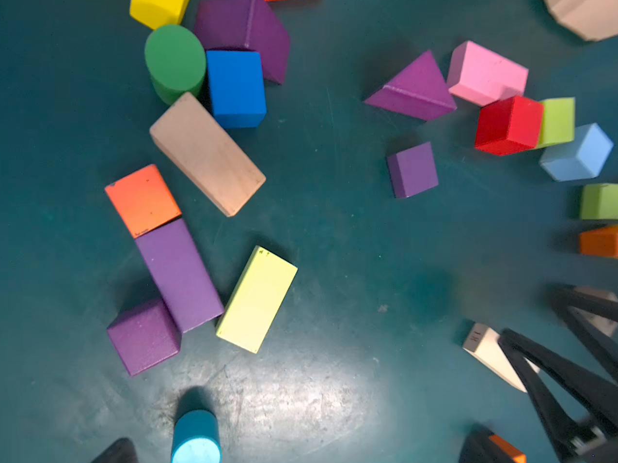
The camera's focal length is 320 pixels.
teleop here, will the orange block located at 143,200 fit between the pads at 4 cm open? Yes
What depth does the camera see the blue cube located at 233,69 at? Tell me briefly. The blue cube located at 233,69 sits about 17.6 cm away.
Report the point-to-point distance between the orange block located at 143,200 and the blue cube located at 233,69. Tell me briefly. They're about 8.4 cm apart.
